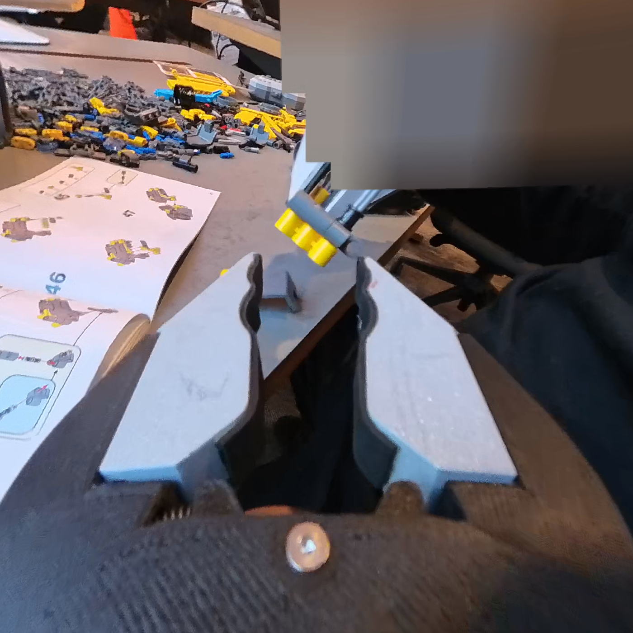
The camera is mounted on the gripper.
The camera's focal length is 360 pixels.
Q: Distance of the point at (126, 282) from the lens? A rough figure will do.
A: About 0.19 m.
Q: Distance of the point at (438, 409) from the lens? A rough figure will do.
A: About 0.08 m.
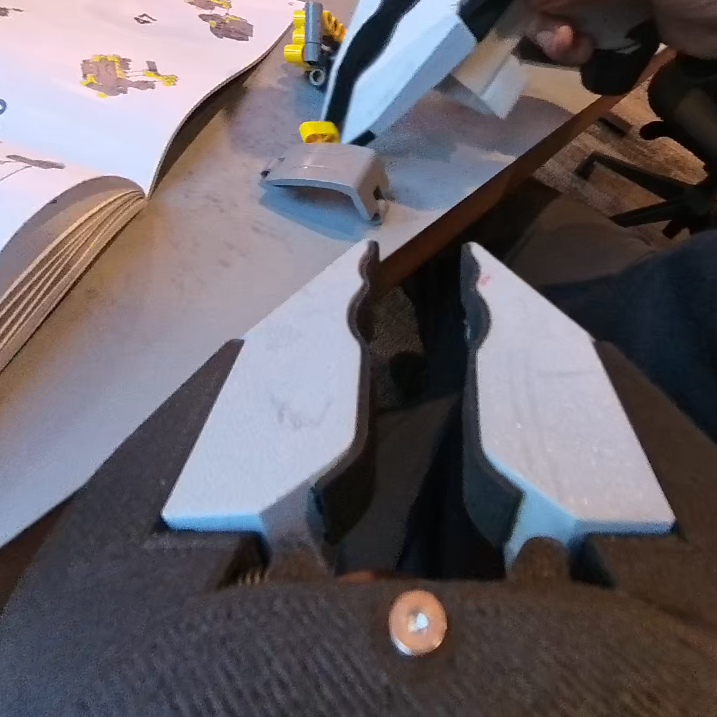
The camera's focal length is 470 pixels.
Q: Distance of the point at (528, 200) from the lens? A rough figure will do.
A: About 0.37 m.
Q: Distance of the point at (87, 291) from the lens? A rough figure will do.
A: About 0.14 m.
